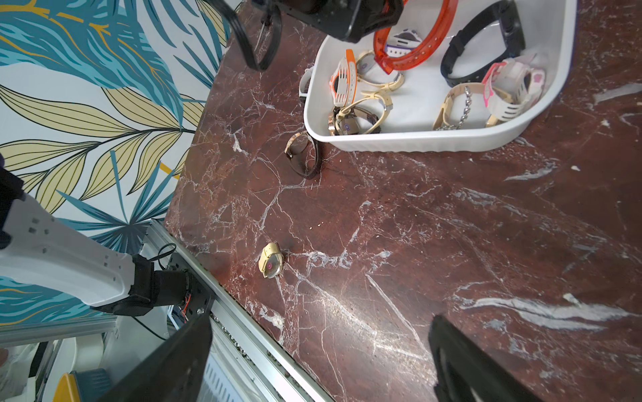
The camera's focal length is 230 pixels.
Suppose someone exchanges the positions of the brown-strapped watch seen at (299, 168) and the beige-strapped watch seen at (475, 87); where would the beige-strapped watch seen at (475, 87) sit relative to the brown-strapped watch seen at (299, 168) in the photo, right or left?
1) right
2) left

2)

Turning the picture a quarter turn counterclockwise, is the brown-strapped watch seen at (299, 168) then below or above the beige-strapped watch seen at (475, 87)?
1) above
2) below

2)

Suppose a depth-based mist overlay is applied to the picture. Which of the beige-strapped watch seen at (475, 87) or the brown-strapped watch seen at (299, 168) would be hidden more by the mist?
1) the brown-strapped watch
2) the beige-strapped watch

1)

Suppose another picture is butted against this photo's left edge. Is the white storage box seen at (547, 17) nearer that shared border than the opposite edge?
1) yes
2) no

2)

